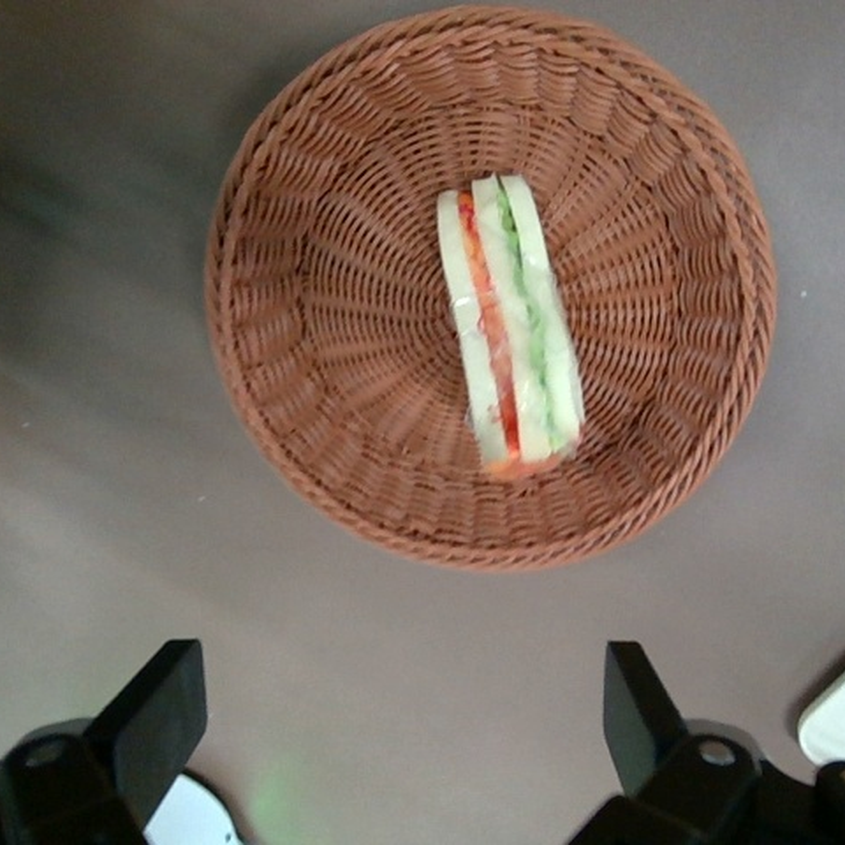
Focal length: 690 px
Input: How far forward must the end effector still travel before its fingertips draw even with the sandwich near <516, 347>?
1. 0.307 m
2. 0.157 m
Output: 2.
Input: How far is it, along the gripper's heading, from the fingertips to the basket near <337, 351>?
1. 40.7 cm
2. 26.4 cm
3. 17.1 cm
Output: 2.
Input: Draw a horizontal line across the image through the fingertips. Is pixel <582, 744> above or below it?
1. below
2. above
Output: 1.
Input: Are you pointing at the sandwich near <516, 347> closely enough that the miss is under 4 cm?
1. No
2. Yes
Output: 1.
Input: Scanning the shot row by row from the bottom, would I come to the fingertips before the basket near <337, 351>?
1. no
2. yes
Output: 2.
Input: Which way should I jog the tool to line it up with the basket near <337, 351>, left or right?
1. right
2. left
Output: 2.
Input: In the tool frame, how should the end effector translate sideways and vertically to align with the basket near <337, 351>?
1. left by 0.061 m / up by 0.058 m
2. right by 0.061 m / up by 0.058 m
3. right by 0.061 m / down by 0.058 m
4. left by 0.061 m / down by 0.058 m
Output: 1.
